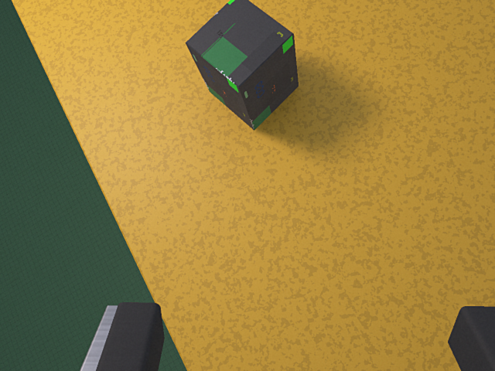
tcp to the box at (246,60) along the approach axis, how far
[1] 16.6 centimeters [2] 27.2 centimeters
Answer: 2
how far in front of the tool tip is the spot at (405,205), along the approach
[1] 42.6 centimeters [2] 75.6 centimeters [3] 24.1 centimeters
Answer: 3
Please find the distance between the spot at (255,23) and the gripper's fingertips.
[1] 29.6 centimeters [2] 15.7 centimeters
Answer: 1
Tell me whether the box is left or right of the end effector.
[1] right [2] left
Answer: 2
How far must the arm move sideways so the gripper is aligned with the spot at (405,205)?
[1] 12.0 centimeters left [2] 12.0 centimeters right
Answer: 2
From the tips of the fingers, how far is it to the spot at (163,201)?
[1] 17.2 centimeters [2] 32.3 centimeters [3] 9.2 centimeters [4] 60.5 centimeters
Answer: 2
